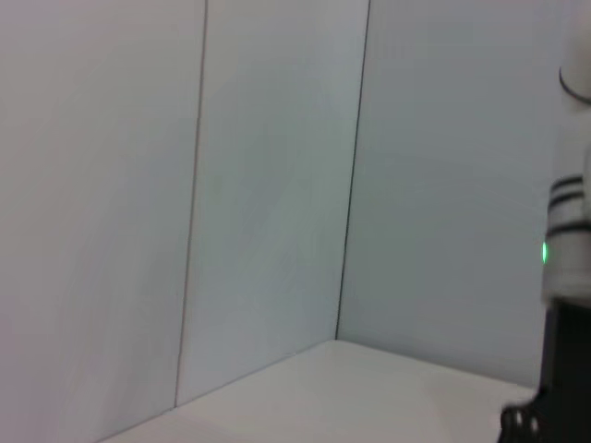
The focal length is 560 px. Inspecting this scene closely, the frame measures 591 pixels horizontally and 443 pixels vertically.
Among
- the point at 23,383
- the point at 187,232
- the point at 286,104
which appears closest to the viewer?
the point at 23,383

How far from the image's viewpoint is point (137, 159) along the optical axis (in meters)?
0.491

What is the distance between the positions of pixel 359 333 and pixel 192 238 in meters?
0.439

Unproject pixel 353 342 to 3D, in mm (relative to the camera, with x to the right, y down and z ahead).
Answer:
(105, 195, 924)

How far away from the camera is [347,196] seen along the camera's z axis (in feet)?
2.935

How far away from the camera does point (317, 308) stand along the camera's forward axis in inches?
33.61

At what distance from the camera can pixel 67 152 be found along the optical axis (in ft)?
1.407

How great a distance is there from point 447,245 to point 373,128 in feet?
0.711

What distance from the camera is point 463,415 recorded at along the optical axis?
660 millimetres

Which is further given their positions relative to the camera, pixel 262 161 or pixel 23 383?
pixel 262 161

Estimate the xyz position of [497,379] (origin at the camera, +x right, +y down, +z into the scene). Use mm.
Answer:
(300, 225, 819)

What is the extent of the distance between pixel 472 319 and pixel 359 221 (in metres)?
0.227

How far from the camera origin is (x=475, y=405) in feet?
2.277

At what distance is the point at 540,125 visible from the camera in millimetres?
790

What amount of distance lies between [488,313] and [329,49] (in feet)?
1.461

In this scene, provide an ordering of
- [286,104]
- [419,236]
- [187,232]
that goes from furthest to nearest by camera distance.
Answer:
[419,236] > [286,104] > [187,232]

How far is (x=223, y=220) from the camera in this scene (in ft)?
2.021

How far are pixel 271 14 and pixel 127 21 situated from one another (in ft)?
0.743

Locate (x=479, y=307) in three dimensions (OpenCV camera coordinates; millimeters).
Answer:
(281, 124, 837)

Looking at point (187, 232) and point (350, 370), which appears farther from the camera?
point (350, 370)

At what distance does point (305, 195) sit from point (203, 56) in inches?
10.85

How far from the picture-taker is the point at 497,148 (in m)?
0.816

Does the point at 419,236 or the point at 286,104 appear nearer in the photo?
the point at 286,104
